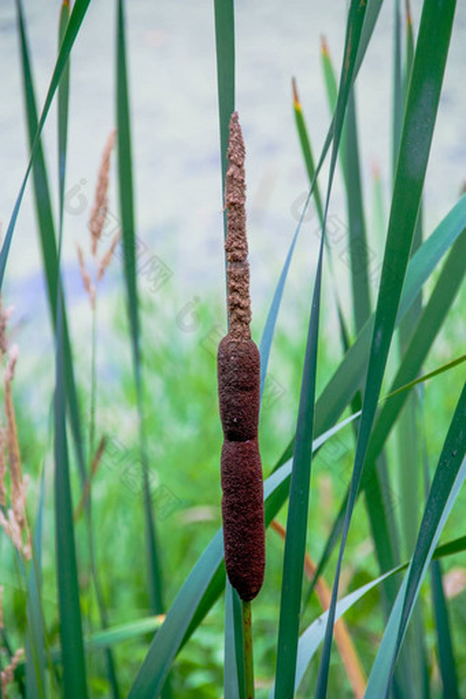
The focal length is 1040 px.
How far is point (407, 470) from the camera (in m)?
0.871
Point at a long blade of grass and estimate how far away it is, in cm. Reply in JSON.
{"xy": [351, 195], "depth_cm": 83.7}
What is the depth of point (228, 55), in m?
0.666
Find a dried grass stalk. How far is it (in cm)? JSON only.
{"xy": [100, 196], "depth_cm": 83.5}
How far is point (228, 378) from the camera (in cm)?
58.3
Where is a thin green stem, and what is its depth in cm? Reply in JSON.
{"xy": [93, 381], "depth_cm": 81.9}
